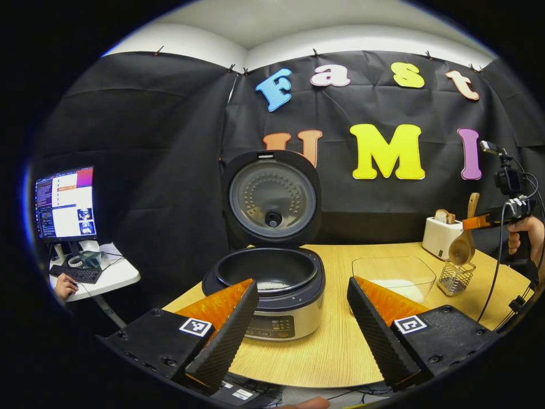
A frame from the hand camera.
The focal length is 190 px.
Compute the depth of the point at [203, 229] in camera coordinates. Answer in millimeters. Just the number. 919
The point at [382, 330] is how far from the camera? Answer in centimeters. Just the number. 5.4
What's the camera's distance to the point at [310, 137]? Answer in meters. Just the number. 0.797
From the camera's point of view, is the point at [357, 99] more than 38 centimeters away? Yes.
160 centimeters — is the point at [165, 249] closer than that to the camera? Yes.
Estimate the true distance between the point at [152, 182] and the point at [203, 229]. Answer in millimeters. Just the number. 390
